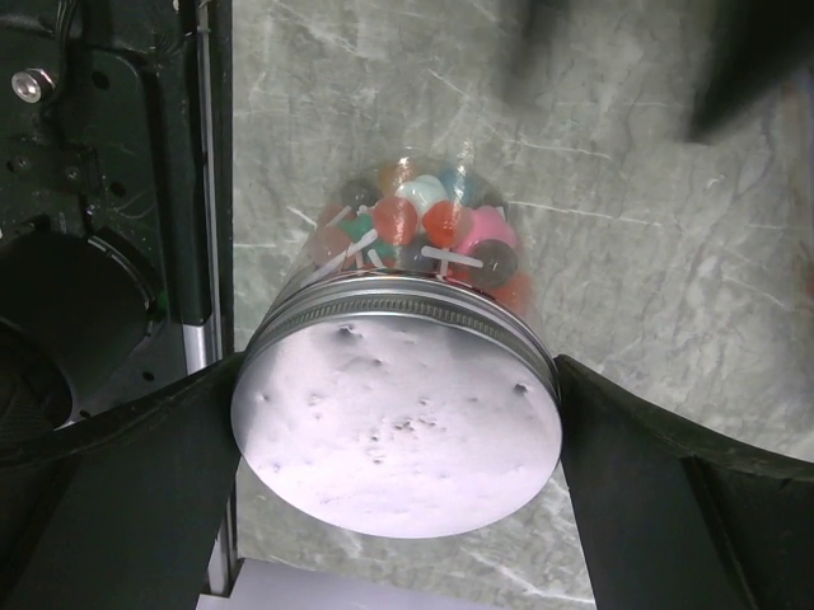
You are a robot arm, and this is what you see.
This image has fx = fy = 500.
Does the silver lid have a width larger than 5 cm? Answer in JSON. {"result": true}
Give the depth of the silver lid relative to the camera. Give it in cm. Answer in JSON. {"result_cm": 11.7}
